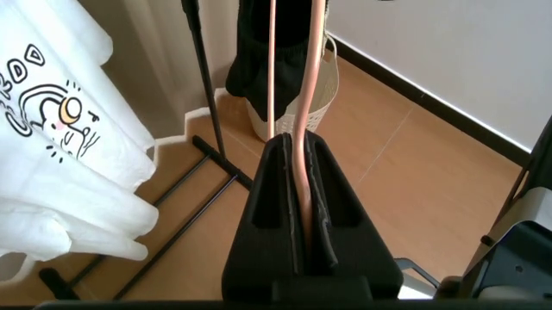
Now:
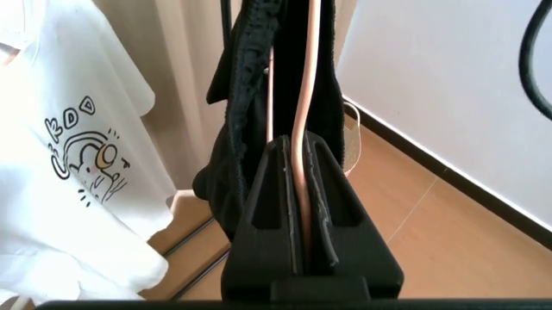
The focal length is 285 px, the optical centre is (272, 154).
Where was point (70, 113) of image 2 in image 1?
[15, 65]
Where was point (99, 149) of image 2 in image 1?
[60, 103]
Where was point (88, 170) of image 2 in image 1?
[53, 126]
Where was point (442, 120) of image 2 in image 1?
[420, 45]
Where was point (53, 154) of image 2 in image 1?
[8, 111]
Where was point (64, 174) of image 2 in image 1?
[25, 131]
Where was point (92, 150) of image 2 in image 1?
[53, 104]
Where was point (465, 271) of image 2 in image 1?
[438, 189]
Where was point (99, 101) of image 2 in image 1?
[47, 49]
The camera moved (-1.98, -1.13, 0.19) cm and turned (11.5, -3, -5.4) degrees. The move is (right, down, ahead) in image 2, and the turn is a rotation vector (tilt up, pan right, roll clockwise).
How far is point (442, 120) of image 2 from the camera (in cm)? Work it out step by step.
Match in image 1: (420, 45)
Lens distortion: small
Without the rotation = (420, 45) rotated by (-11.5, 3, 5.4) degrees = (438, 119)
Shift in x = 438 - 442 = -4 px, too small to triangulate
Estimated depth ~ 134.7 cm
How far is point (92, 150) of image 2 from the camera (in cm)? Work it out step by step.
Match in image 1: (53, 104)
Lens distortion: small
Without the rotation = (53, 104) rotated by (-11.5, 3, 5.4) degrees = (83, 144)
Shift in x = 83 - 92 = -9 px, too small to triangulate
Estimated depth ~ 53.4 cm
